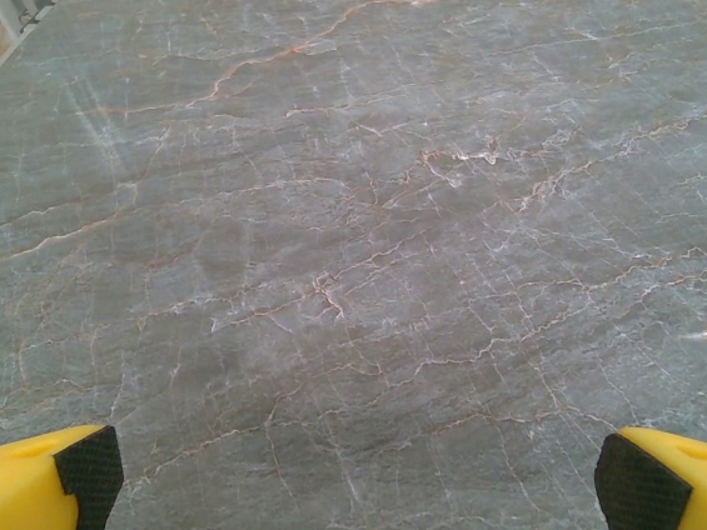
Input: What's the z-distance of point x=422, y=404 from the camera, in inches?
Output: In camera coordinates, point x=422, y=404 has a depth of 6.6 inches.
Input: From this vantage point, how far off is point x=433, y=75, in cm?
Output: In camera coordinates, point x=433, y=75 has a depth of 28.6 centimetres.
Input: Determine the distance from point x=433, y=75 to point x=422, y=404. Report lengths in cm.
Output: The estimated distance from point x=422, y=404 to point x=433, y=75 is 19.9 centimetres.
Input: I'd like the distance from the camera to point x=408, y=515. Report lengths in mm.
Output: The distance between the lens and point x=408, y=515 is 146 millimetres.
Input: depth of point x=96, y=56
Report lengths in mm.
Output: Seen from the camera, point x=96, y=56 lies at a depth of 317 millimetres.
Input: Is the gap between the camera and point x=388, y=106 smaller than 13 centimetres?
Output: Nope
